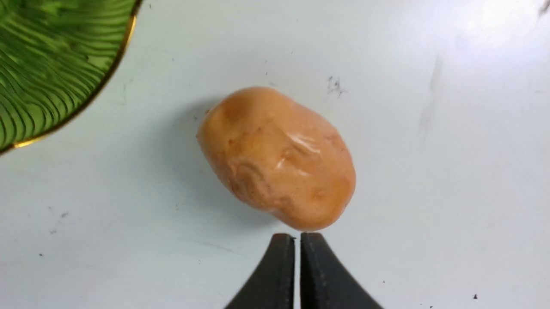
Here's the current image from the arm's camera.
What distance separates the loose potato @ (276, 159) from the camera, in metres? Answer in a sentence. Measured from the camera, the loose potato @ (276, 159) is 0.205 m away.
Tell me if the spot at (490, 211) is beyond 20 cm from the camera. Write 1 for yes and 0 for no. 1
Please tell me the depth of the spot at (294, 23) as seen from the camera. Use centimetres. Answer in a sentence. From the viewpoint of this photo, the spot at (294, 23) is 25.9 cm away.
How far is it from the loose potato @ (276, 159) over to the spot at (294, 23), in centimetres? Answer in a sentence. The segment joining the loose potato @ (276, 159) and the spot at (294, 23) has a length of 10.5 cm.
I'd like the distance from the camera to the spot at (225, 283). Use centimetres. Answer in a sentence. The distance from the camera to the spot at (225, 283) is 26.8 cm.
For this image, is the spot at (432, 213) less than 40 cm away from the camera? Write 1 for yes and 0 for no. 1
